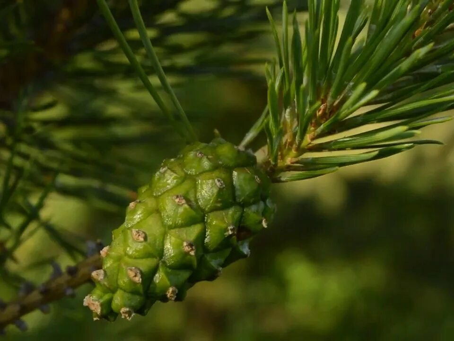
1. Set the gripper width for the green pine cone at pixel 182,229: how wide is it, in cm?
2.1 cm wide.
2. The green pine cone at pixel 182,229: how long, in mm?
I'd guess 40 mm.
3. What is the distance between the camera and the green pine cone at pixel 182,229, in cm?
17.3 cm.
